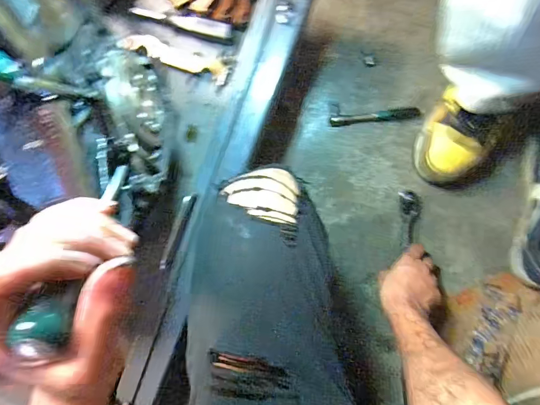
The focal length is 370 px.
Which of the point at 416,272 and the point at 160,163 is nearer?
the point at 160,163

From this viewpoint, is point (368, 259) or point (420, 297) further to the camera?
point (368, 259)

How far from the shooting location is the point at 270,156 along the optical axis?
25.12 inches

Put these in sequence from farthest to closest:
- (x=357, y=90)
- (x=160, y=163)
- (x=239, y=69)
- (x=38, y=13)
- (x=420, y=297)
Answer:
(x=357, y=90), (x=420, y=297), (x=239, y=69), (x=160, y=163), (x=38, y=13)

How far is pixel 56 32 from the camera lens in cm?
26.2

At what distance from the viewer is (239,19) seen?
0.466m

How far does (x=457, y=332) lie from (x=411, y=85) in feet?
1.336

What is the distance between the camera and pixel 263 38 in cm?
45.4

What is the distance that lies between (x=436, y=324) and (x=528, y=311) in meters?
0.157

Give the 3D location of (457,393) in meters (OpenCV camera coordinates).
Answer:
(0.162, 0.165, 0.322)

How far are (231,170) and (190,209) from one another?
7.5 centimetres

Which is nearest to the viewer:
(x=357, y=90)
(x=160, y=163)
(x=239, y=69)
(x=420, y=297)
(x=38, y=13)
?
(x=38, y=13)

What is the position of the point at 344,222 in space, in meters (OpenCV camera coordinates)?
(0.128, 0.032, 0.628)

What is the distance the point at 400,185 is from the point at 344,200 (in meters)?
0.096

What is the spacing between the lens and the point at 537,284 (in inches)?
20.37

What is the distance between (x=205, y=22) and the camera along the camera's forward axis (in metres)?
0.480

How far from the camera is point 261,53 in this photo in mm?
456

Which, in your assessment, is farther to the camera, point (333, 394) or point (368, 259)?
point (368, 259)

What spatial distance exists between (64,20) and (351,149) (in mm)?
453

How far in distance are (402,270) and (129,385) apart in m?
0.435

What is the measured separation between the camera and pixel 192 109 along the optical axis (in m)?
0.511

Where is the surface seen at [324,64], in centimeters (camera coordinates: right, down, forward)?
(9.0, -22.7, 59.3)

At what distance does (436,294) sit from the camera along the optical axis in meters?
0.535
